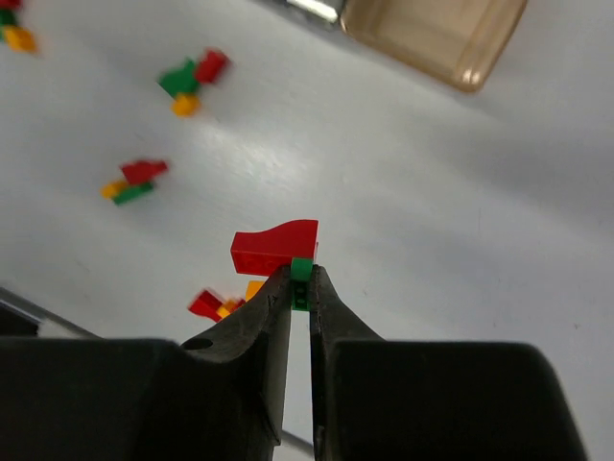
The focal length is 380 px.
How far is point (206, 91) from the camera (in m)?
0.29
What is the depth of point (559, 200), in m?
0.26
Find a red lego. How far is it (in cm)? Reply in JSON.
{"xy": [259, 252], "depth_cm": 14.3}
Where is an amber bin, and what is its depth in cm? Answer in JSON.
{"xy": [451, 38], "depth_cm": 24.1}
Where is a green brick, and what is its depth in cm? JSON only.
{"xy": [132, 192], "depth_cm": 32.2}
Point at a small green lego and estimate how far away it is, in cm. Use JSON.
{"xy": [301, 266], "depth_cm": 13.6}
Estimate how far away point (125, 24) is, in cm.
28.6
